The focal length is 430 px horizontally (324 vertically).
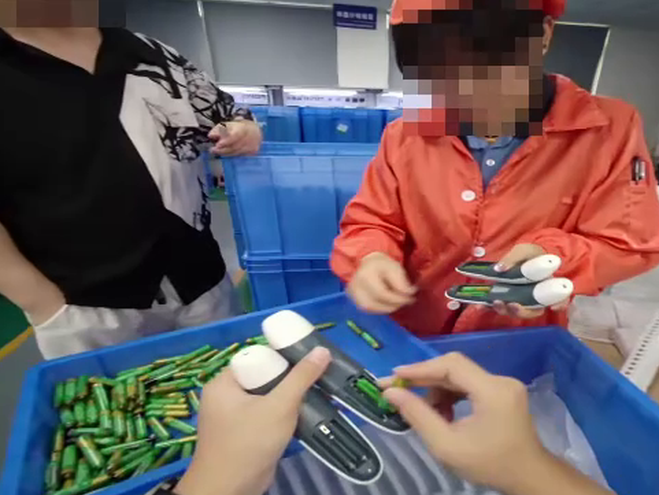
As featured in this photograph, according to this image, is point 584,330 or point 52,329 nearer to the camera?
point 584,330

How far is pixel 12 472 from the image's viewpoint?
1.231 feet

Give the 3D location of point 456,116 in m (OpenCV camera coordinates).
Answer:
(0.189, -0.255, 0.603)

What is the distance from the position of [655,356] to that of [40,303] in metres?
1.03

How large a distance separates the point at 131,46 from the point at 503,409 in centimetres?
93.9

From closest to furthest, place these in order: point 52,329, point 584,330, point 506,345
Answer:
point 506,345, point 584,330, point 52,329

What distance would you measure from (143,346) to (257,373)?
0.28m

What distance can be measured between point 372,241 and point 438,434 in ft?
1.23

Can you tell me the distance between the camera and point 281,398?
0.32 m

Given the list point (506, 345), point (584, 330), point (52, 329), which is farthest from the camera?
point (52, 329)

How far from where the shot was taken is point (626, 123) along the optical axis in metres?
0.50

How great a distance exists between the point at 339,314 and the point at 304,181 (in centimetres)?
38.6

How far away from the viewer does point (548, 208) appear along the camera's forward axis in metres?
0.55

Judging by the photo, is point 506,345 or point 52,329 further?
point 52,329

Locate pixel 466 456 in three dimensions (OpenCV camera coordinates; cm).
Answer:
(9.0, 18.2, 26.4)

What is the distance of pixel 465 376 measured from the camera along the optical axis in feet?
0.90

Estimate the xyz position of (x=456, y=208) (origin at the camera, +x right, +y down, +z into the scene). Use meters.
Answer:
(0.188, -0.073, 0.598)

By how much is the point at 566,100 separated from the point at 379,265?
1.262 feet

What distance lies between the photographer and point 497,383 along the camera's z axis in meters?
0.27

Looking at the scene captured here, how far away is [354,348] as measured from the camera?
1.917ft

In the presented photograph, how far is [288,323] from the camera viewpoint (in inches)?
14.40

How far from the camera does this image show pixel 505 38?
44.5 cm
